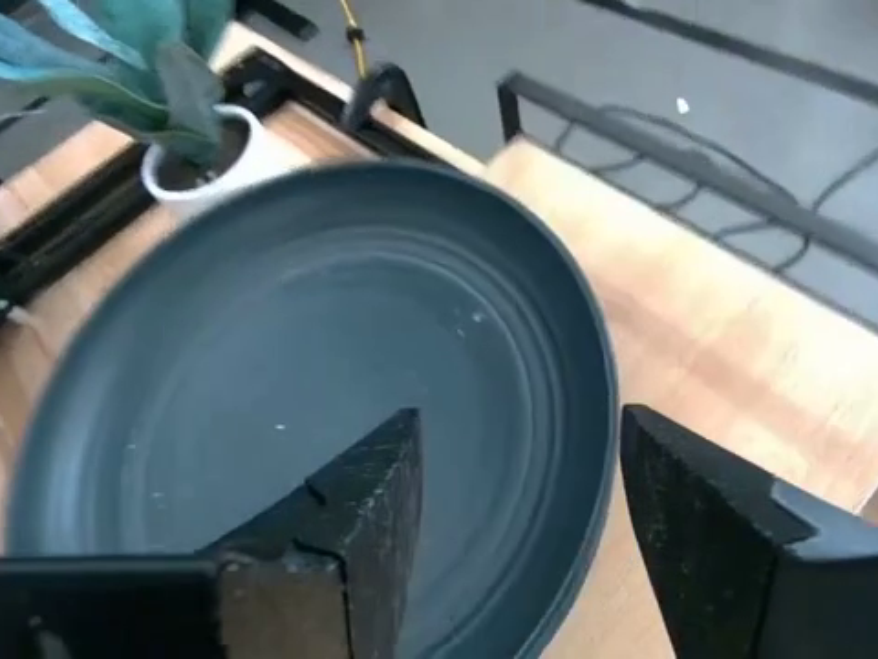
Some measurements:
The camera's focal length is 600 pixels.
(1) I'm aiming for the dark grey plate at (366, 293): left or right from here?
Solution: Left for the dark grey plate.
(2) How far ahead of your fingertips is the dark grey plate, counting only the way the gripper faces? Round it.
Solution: That'd be 12 centimetres.
